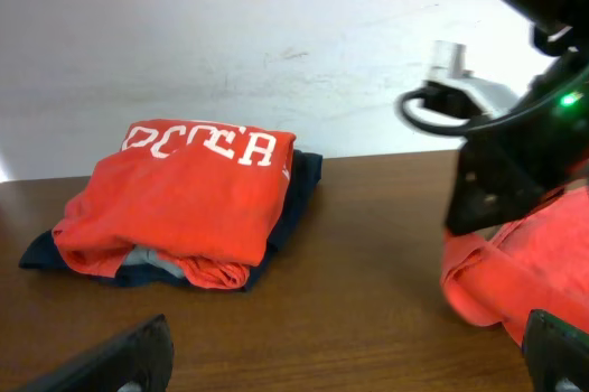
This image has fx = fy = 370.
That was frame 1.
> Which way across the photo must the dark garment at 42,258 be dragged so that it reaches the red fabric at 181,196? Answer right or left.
Right
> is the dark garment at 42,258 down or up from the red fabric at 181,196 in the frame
Down
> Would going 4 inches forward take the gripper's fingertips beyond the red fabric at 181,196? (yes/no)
No
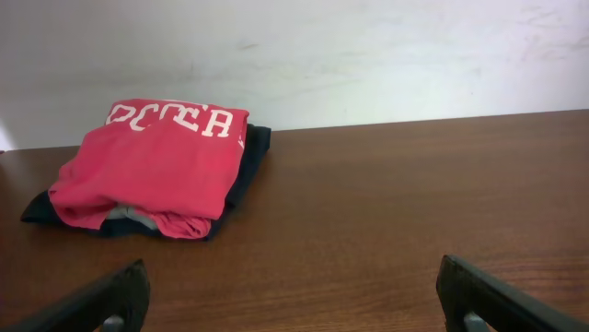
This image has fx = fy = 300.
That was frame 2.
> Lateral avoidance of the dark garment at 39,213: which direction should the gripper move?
Right
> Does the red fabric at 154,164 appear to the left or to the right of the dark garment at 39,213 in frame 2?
Right
